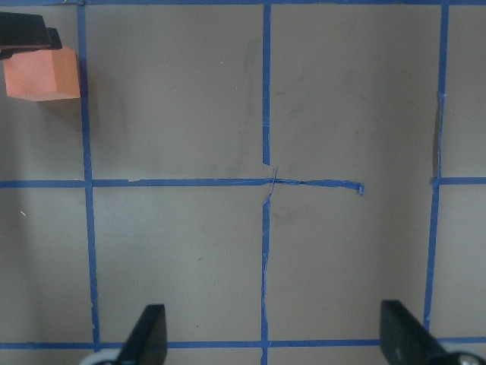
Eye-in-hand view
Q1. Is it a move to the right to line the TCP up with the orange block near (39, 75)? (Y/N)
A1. N.

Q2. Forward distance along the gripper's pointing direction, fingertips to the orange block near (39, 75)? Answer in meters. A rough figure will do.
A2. 0.26

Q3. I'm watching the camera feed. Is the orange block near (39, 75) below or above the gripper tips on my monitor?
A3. Above.

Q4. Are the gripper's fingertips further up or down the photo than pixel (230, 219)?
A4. Down.

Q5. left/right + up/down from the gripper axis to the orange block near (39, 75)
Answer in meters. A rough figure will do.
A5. 0.25 to the left / 0.16 up

